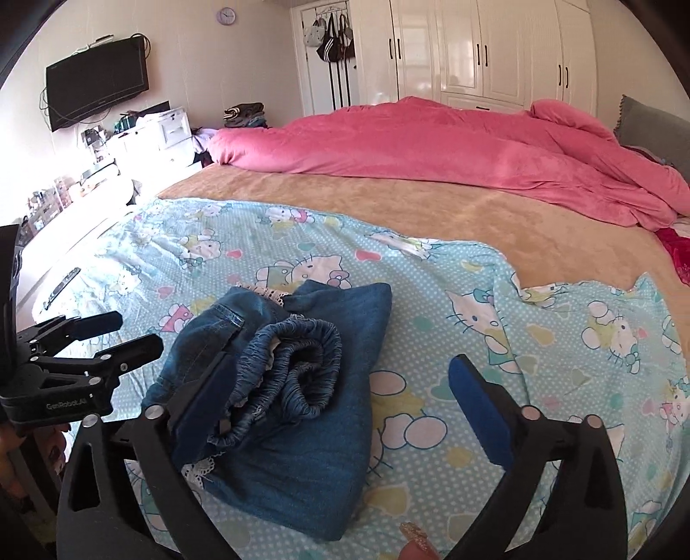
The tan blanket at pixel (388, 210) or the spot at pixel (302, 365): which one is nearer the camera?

the spot at pixel (302, 365)

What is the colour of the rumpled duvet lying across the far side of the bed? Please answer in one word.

Pink

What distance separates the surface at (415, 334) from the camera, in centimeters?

25.3 centimetres

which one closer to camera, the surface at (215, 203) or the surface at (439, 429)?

the surface at (439, 429)

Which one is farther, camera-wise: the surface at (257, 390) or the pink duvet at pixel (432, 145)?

the pink duvet at pixel (432, 145)

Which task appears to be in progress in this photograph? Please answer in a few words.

Folding a denim garment

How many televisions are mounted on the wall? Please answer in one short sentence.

There is one television mounted on the wall.

